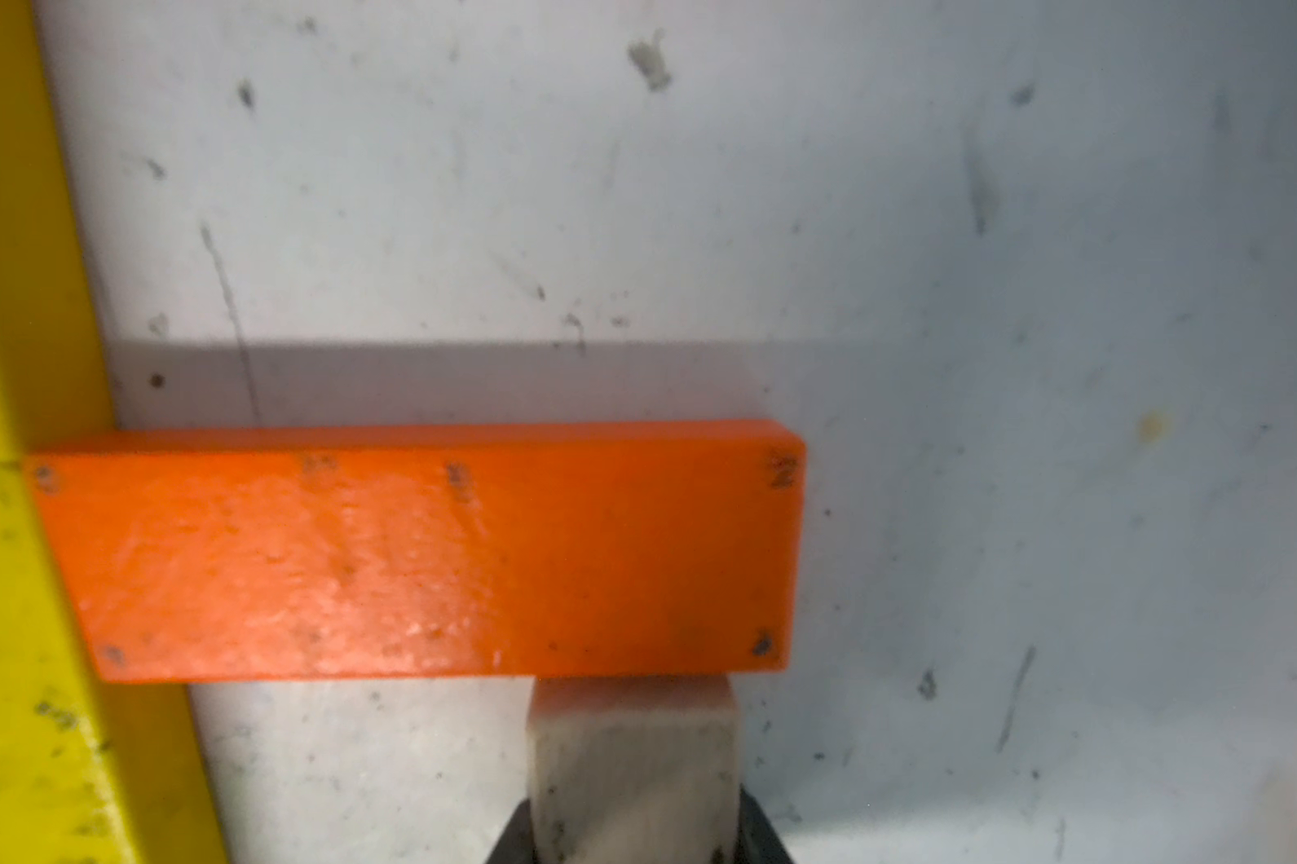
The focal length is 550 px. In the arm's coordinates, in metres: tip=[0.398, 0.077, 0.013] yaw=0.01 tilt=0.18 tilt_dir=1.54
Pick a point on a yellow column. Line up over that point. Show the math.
Yellow column: pixel (53, 765)
Where the gripper would land: (624, 819)
Offset right in the image ≈ -0.078 m
Offset up in the image ≈ 0.022 m
Image right, in the arm's axes = (cos(yaw), sin(yaw)) = (cos(0.01), sin(0.01)) = (1.000, 0.010)
Image up, in the arm's axes = (-sin(yaw), cos(yaw)) = (-0.010, 1.000)
Move = offset right · image right + offset up · image up = -0.078 · (1.000, 0.010) + 0.022 · (-0.010, 1.000) = (-0.078, 0.021) m
Goal = tip + move = (0.398, 0.077) + (-0.078, 0.021) = (0.320, 0.098) m
Distance to move = √((-0.078)² + 0.021²) = 0.081 m
Lined up before the move (within 0.02 m)? 0.081 ≥ 0.02, so no
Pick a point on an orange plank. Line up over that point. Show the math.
Orange plank: pixel (498, 548)
Where the gripper would land: (624, 819)
Offset right in the image ≈ -0.015 m
Offset up in the image ≈ 0.052 m
Image right, in the arm's axes = (cos(yaw), sin(yaw)) = (cos(0.01), sin(0.01)) = (1.000, 0.010)
Image up, in the arm's axes = (-sin(yaw), cos(yaw)) = (-0.010, 1.000)
Move = offset right · image right + offset up · image up = -0.015 · (1.000, 0.010) + 0.052 · (-0.010, 1.000) = (-0.016, 0.052) m
Goal = tip + move = (0.398, 0.077) + (-0.016, 0.052) = (0.382, 0.129) m
Distance to move = √((-0.016)² + 0.052²) = 0.054 m
Lined up before the move (within 0.02 m)? 0.054 ≥ 0.02, so no
